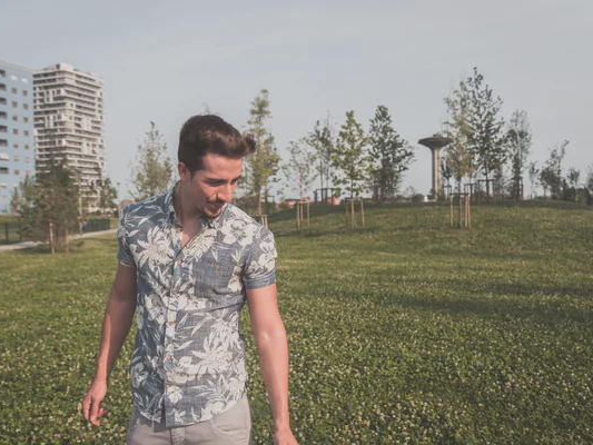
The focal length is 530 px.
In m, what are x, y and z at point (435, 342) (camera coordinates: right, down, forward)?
(2.42, 2.08, 9.34)

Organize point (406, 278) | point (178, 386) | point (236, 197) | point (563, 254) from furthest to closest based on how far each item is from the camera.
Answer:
point (236, 197), point (563, 254), point (406, 278), point (178, 386)

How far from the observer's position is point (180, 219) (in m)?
2.75

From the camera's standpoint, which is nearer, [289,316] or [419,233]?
[289,316]

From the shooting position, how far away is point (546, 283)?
1551 cm

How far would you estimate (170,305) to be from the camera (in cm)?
259

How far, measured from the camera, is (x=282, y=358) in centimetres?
264

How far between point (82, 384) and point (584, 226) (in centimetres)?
2682

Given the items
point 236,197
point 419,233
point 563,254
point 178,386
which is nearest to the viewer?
point 178,386

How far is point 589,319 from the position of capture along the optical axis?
11.0 meters

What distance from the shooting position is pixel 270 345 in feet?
8.66

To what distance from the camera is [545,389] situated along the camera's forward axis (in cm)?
710

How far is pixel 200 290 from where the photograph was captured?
2.59 m

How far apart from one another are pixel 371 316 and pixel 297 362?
3479 millimetres

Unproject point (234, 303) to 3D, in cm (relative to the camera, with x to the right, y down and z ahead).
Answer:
(-31, 41, 267)

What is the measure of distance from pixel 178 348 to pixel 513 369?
263 inches

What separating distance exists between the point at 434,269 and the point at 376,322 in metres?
8.31

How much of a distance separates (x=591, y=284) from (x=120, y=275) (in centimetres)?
1560

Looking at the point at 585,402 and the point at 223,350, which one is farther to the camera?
the point at 585,402

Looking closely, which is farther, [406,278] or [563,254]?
[563,254]

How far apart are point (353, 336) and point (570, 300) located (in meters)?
6.27

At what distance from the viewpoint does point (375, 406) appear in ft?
21.6

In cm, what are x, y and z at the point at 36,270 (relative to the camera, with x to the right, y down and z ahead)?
(-1018, 189, 2064)
